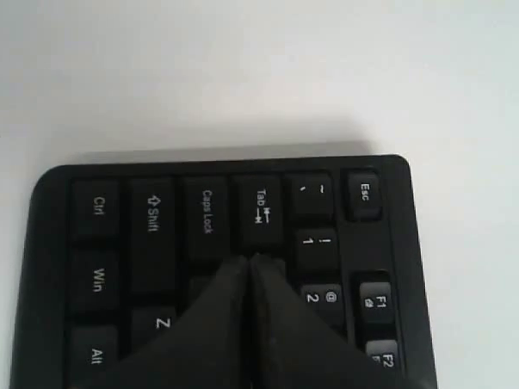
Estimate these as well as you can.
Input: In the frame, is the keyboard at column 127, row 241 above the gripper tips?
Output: Yes.
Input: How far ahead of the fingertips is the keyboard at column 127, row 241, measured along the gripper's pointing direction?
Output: Close to 3.0 centimeters.
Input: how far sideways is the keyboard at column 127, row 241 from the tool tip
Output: 4.1 centimeters to the left, roughly.
